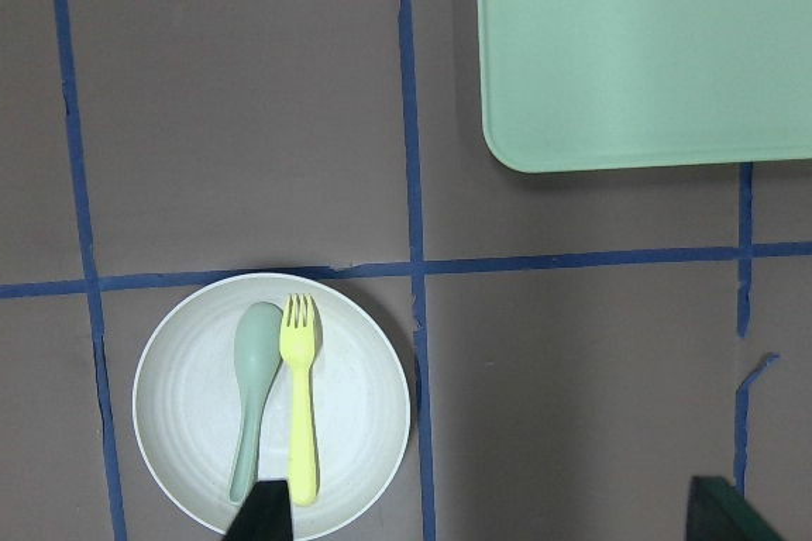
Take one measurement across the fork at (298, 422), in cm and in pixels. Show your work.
True span ≈ 15.6 cm
Opposite edges: (296, 295), (300, 504)
Span in the image = √((300 − 296)² + (504 − 295)²) = 209 px
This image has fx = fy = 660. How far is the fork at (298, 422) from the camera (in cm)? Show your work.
Distance from the camera = focal length × true span ÷ span in the image = 660 × 15.6 ÷ 209 = 49.3 cm
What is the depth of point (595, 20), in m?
0.452
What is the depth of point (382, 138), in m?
0.466
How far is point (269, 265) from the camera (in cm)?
48.1
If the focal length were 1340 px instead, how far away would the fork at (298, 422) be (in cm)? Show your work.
Distance from the camera = focal length × true span ÷ span in the image = 1340 × 15.6 ÷ 209 = 100.0 cm
